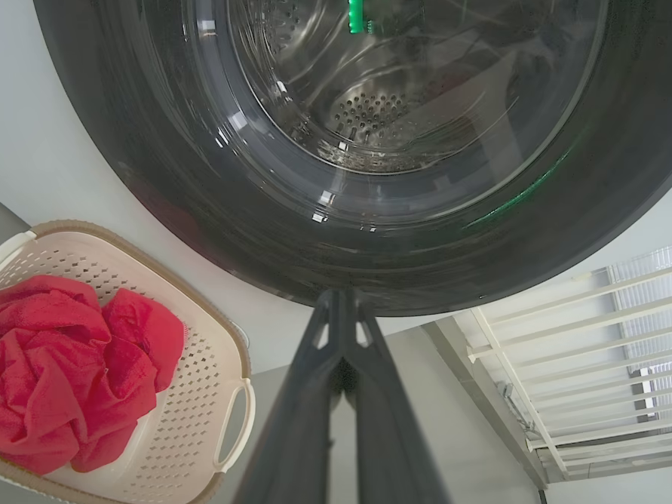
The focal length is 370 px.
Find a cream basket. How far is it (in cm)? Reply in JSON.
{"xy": [158, 482], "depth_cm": 38.5}
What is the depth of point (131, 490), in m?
0.375
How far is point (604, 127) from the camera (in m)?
0.253
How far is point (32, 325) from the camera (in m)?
0.314
